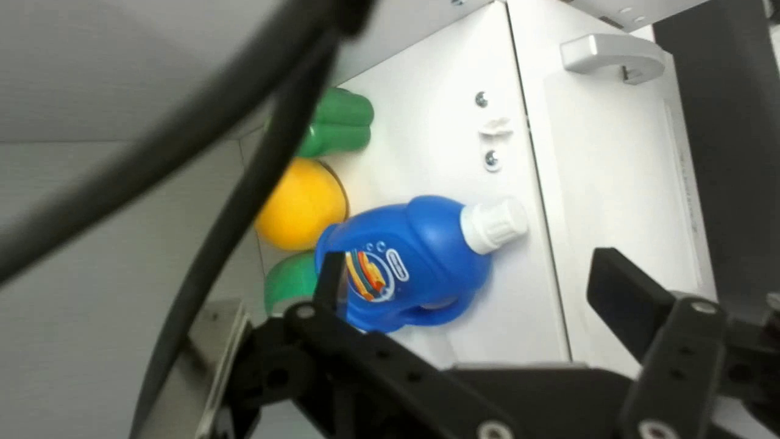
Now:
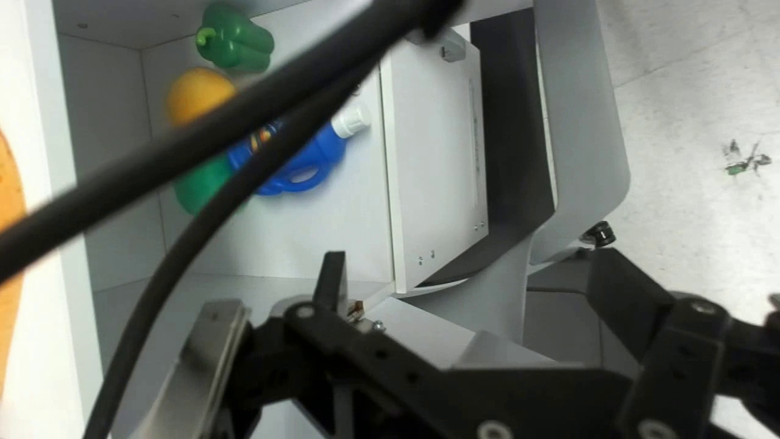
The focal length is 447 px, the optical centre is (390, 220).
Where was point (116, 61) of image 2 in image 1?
[217, 159]
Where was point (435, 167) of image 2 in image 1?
[634, 253]
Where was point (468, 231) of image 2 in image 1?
hidden
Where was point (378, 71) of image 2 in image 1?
[525, 128]
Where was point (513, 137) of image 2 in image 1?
[748, 172]
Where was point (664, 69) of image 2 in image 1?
out of view
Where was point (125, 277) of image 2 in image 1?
hidden
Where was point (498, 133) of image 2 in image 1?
[719, 168]
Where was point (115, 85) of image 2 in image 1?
[217, 186]
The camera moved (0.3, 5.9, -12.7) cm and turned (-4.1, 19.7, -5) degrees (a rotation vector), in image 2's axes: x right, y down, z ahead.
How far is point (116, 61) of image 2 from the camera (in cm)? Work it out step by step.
Match in image 1: (217, 159)
Lens distortion: small
Without the rotation = (217, 159) rotated by (4.1, -19.7, 5) degrees = (8, 81)
Disparity in x = 8 - 116 = -108 px
Pixels from centre = 8 - 390 = -382 px
Depth = (focal length * move right - pixels from centre * move ahead) / disparity = (447 * 0.3 - (-382) * (-12.7)) / (-108) = (134.1 - 4851.4) / (-108) = -4717.3 / (-108) = 43.7 cm
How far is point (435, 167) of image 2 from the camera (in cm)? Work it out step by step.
Match in image 1: (634, 253)
Lens distortion: small
Without the rotation = (634, 253) rotated by (4.1, -19.7, 5) degrees = (458, 231)
Disparity in y = 231 - 167 = 64 px
Pixels from centre = 231 - 220 = 11 px
Depth = (focal length * move down - pixels from centre * move ahead) / disparity = (447 * 5.9 - 11 * (-12.7)) / 64 = (2637.3 - (-139.7)) / 64 = 2777 / 64 = 43.4 cm
